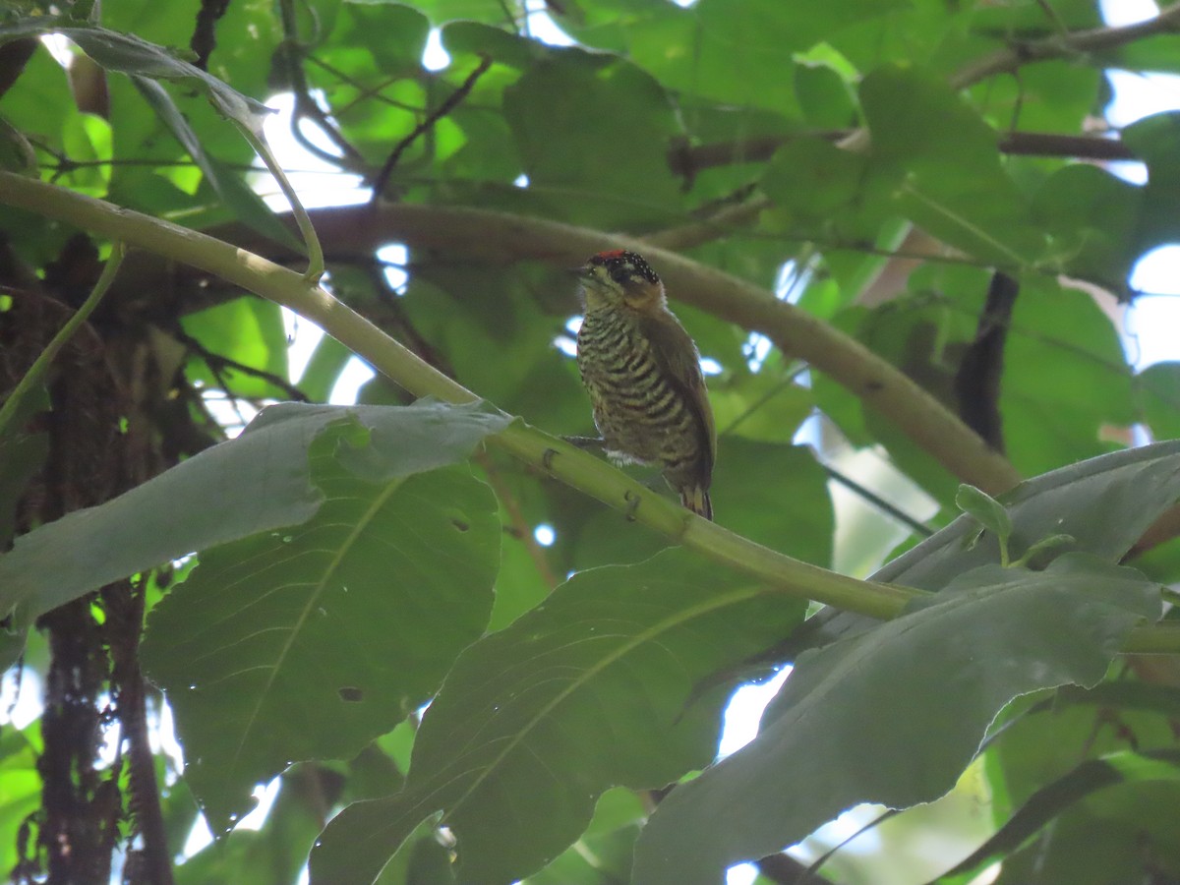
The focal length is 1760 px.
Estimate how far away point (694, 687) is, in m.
0.450
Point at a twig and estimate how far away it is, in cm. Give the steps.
Pixel: (1008, 143)
Edges: (668, 153), (1121, 143)
Size in pixels = sqrt((1121 - 668)**2 + (153 - 143)**2) = 453 px
Actual size ~ 16.5 cm
Distance = focal length * actual size / size in pixels = 1760 * 16.5 / 453 = 64.1 cm
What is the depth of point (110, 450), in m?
0.489
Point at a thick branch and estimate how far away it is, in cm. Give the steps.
Pixel: (698, 294)
Edges: (330, 208), (1015, 473)
Size in pixels = sqrt((1015 - 330)**2 + (473 - 208)**2) = 734 px
Actual size ~ 23.8 cm
Distance = focal length * actual size / size in pixels = 1760 * 23.8 / 734 = 57.1 cm
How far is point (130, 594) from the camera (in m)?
0.470
